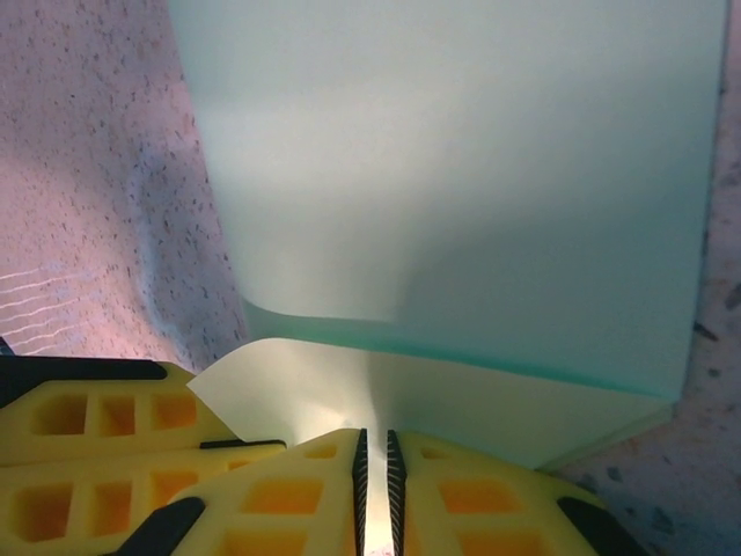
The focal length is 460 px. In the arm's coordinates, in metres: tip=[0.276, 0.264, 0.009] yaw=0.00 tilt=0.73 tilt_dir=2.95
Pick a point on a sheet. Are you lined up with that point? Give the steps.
Sheet: pixel (463, 174)
Spot straight below the gripper: (387, 444)
Offset right in the image ≈ 0.015 m
Offset up in the image ≈ 0.057 m
Image right, in the arm's axes = (cos(yaw), sin(yaw)) = (cos(0.00), sin(0.00)) = (1.000, 0.000)
Image up, in the arm's axes = (-sin(yaw), cos(yaw)) = (0.000, 1.000)
Move = offset right × image right + offset up × image up = 0.015 × (1.000, 0.000) + 0.057 × (0.000, 1.000) = (0.015, 0.057) m
Target = tip + move = (0.276, 0.264) + (0.015, 0.057) = (0.291, 0.321) m
Distance to move = √(0.015² + 0.057²) = 0.059 m
Lined up (within 0.02 m)? 0.059 ≥ 0.02, so no
